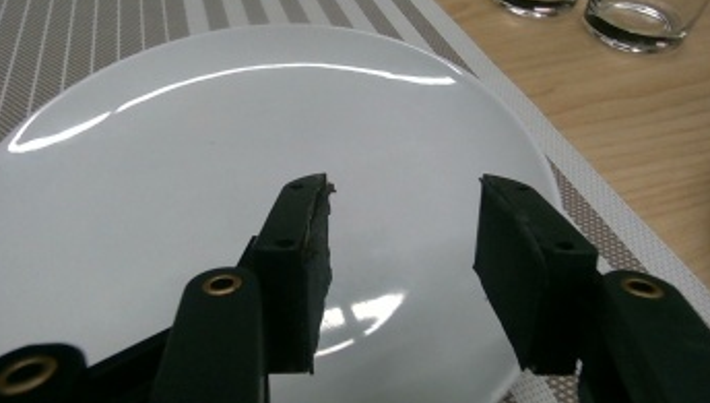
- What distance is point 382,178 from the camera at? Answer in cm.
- 17.5 centimeters from the camera.
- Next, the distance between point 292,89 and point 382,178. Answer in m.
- Around 0.067 meters, point to point.
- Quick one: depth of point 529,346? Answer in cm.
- Depth: 7.5 centimeters.
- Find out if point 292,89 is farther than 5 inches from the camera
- yes
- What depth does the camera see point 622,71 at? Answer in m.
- I'd say 0.234 meters.
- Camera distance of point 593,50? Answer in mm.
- It's 247 millimeters away.
